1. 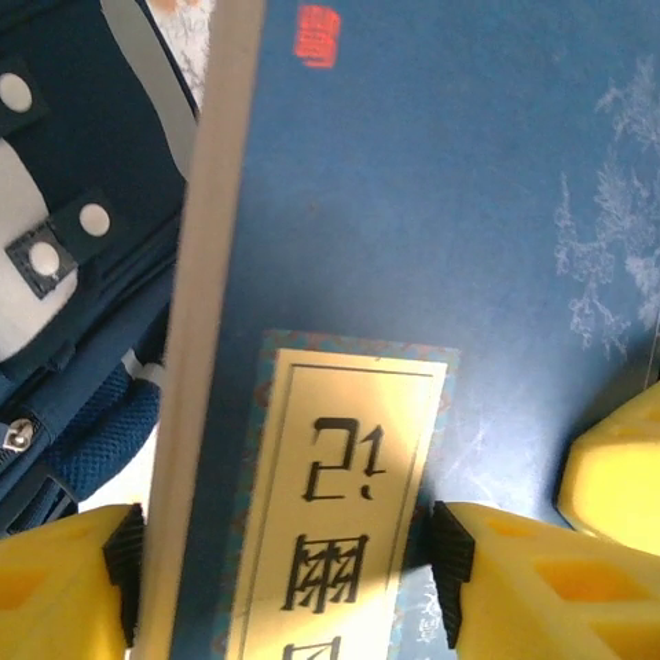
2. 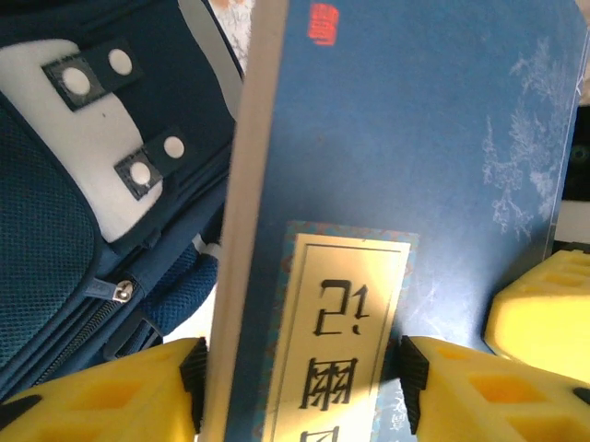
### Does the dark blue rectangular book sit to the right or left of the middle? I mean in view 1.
right

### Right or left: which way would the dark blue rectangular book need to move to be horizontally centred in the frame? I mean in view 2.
left

